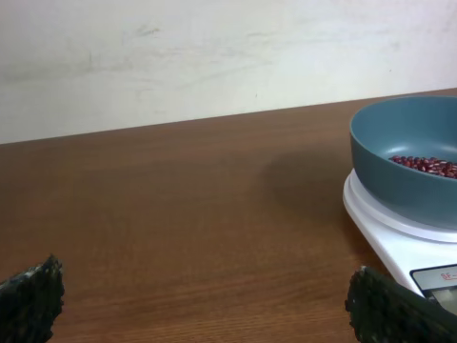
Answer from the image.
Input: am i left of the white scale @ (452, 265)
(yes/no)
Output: yes
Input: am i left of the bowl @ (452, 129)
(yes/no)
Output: yes
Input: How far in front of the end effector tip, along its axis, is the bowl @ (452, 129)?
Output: 249 mm
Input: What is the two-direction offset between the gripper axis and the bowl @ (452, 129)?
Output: 263 mm right and 32 mm down
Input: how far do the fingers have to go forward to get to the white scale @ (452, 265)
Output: 121 mm
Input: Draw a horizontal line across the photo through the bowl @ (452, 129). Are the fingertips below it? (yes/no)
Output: yes
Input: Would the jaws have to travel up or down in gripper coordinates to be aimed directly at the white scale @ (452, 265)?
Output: down
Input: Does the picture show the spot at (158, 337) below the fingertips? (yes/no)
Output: yes
